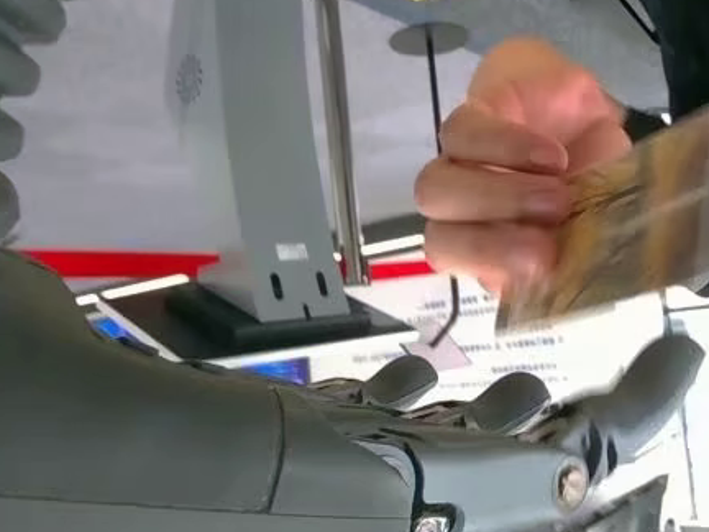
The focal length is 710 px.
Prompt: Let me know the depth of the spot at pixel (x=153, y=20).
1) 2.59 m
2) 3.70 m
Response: 1

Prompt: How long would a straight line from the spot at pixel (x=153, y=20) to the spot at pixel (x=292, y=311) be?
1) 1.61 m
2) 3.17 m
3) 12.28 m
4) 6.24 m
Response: 1

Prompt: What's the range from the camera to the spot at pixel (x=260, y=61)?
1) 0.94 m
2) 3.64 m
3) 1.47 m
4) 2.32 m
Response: 3

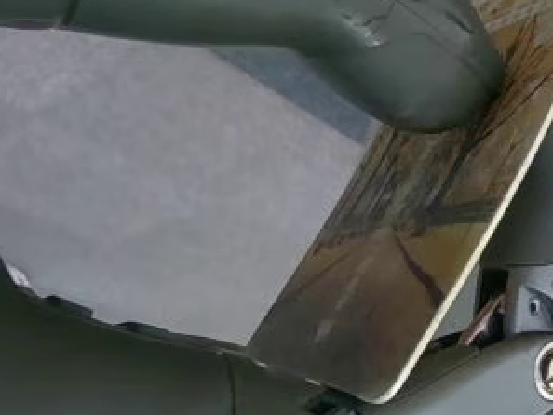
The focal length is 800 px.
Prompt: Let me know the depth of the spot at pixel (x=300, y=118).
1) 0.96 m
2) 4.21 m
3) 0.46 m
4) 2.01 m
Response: 4

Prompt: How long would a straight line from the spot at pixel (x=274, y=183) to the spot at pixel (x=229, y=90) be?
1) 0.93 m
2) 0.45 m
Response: 2

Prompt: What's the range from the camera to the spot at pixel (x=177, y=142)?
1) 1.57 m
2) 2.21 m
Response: 2

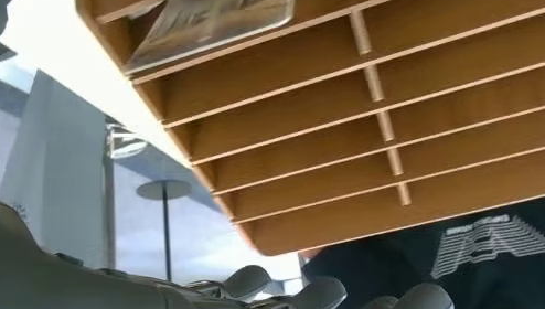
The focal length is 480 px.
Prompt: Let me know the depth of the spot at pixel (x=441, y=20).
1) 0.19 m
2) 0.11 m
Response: 1

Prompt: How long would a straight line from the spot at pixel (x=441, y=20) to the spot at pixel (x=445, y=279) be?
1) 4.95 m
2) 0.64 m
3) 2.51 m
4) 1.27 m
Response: 2

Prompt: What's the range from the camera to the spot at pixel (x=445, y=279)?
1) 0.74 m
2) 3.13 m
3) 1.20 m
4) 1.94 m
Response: 1

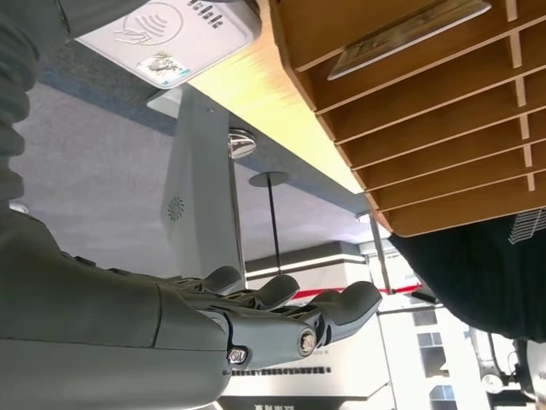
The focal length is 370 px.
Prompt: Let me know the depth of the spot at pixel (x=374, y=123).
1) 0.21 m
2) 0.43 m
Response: 1

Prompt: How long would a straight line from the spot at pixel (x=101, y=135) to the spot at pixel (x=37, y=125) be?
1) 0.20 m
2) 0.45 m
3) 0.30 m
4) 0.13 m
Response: 3

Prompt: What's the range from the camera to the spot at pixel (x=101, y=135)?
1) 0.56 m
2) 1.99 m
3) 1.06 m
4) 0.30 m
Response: 2

